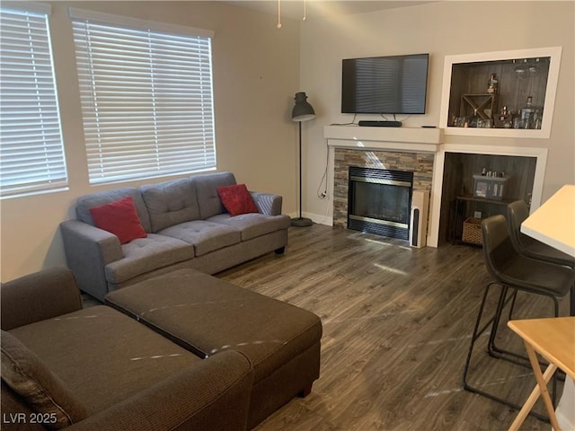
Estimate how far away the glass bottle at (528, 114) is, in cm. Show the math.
Opposite edges: (527, 96), (528, 129)
Actual size ≈ 32.8 cm
Size in the image = √((528 - 527)² + (129 - 96)²) = 33 px
Focal length ≈ 420 px
Distance from the camera = focal length · actual size / size in the image = 420 · 32.8 / 33 = 417.5 cm
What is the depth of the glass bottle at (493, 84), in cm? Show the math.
Opposite edges: (494, 73), (490, 94)
Actual size ≈ 22.3 cm
Size in the image = √((494 - 490)² + (94 - 73)²) = 21 px
Distance from the camera = focal length · actual size / size in the image = 420 · 22.3 / 21 = 446.0 cm
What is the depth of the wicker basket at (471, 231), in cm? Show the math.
Opposite edges: (471, 217), (472, 244)
Actual size ≈ 31.4 cm
Size in the image = √((472 - 471)² + (244 - 217)²) = 27 px
Distance from the camera = focal length · actual size / size in the image = 420 · 31.4 / 27 = 488.4 cm
